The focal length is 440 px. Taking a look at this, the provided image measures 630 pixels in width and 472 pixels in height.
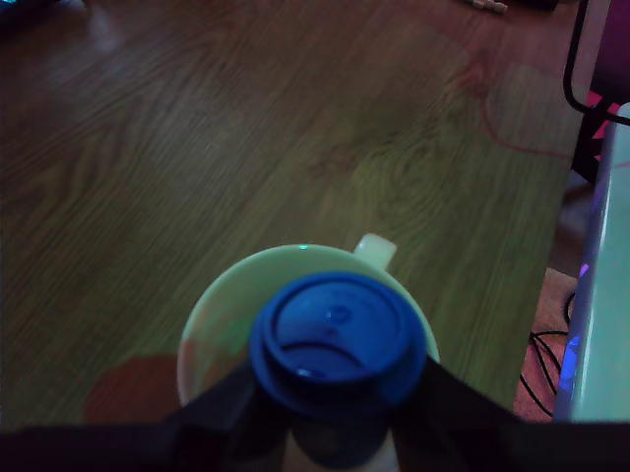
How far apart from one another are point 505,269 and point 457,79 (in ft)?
0.57

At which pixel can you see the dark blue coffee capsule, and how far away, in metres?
(337, 340), 0.086 metres

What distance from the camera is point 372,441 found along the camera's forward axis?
9.5 cm

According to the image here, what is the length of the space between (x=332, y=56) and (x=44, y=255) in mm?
250

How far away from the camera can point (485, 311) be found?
24.0 cm

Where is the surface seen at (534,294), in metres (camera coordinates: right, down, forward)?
(0.120, 0.031, 0.249)

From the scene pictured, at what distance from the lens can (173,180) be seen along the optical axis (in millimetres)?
272

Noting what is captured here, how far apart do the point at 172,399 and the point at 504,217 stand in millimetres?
216

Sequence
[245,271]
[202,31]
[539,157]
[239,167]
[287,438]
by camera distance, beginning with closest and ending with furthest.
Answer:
[287,438], [245,271], [239,167], [539,157], [202,31]

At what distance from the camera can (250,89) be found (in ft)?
1.06

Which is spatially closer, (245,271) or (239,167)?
(245,271)

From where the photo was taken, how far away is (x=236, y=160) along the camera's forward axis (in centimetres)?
28.6

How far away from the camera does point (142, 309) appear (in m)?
0.23

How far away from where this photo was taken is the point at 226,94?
0.32 m

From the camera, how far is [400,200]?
11.00 inches

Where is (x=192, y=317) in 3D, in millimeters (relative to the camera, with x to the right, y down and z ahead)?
(-40, 24, 141)

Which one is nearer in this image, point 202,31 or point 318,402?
point 318,402

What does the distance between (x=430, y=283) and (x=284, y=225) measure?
3.52 inches
